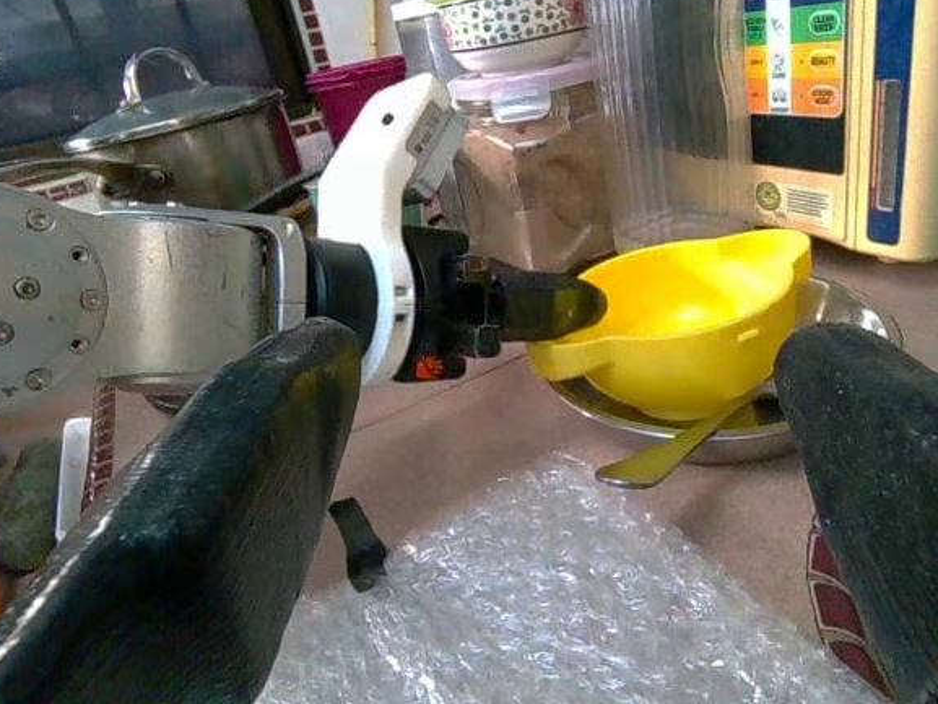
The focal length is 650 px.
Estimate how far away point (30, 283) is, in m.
0.159
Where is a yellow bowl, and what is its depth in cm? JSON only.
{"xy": [727, 293], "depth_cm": 32.9}
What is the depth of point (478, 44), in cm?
41.3
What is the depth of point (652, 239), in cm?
43.4
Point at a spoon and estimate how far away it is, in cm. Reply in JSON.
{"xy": [641, 472], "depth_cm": 21.0}
